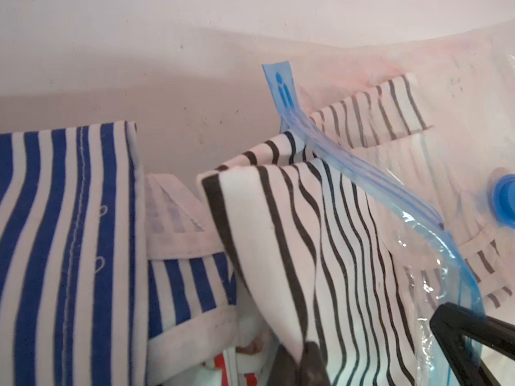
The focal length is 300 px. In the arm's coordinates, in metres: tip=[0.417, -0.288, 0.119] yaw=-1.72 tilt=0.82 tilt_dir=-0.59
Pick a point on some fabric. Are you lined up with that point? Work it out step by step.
Fabric: pixel (5, 271)
Where the gripper would land, going straight down: (225, 320)
Offset right in the picture ≈ -0.090 m
Offset up in the picture ≈ 0.027 m
Picture right, in the arm's axes = (cos(yaw), sin(yaw)) = (cos(-1.72), sin(-1.72)) = (-0.149, -0.989)
Picture up, in the arm's axes = (-sin(yaw), cos(yaw)) = (0.989, -0.149)
Move = offset right * picture right + offset up * picture up = -0.090 * (-0.149, -0.989) + 0.027 * (0.989, -0.149) = (0.040, 0.085) m
Target = tip + move = (0.417, -0.288) + (0.040, 0.085) = (0.457, -0.203) m
Distance to move = sqrt(0.040^2 + 0.085^2) = 0.094 m
Lined up (within 0.02 m)? 0.094 >= 0.02, so no
